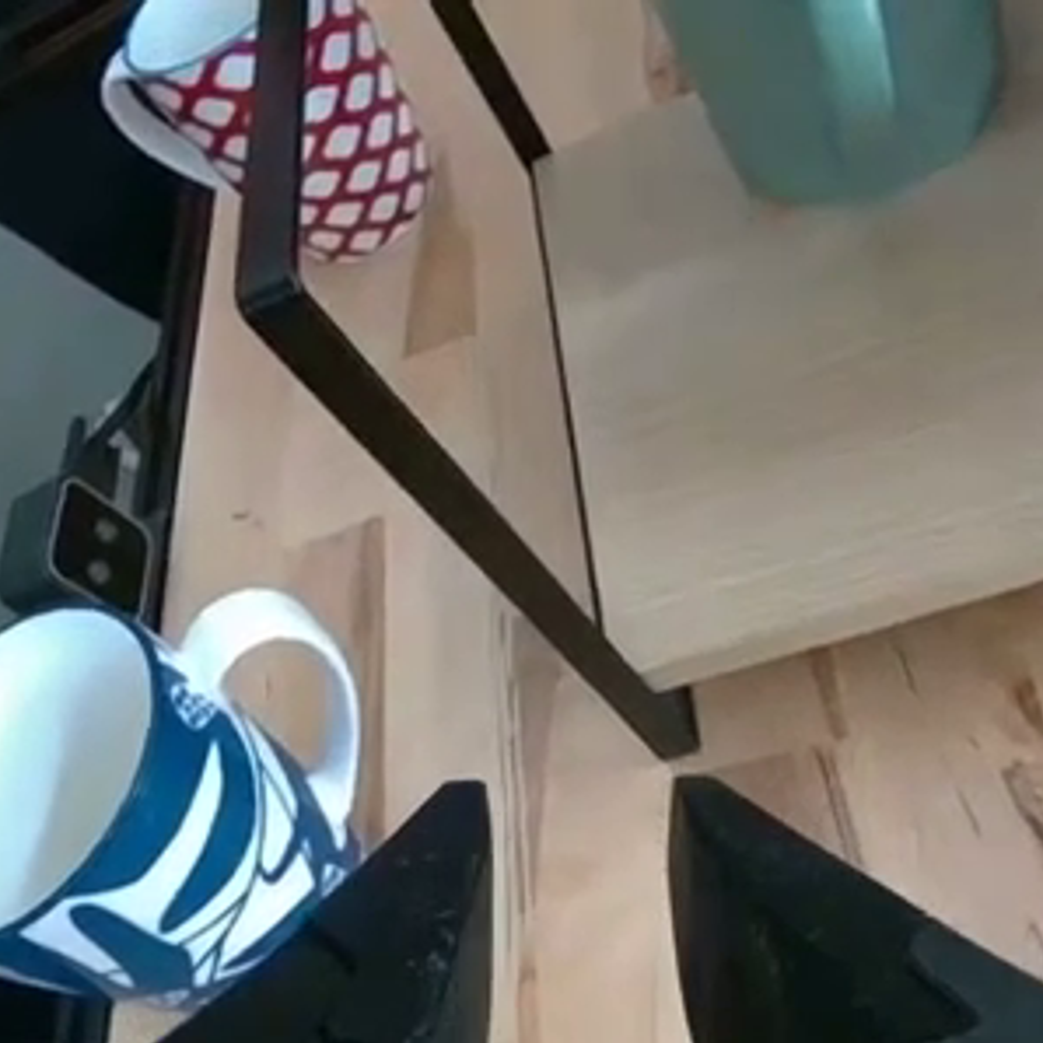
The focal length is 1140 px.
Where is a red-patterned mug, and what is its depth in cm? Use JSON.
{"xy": [183, 68], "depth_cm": 38.6}
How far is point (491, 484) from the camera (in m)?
0.38
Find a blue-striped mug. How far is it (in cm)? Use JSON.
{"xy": [113, 845], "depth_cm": 22.9}
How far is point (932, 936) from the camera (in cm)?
7.3
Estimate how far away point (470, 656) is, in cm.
34.7
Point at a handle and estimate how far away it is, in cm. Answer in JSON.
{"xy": [253, 617], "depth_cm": 26.0}
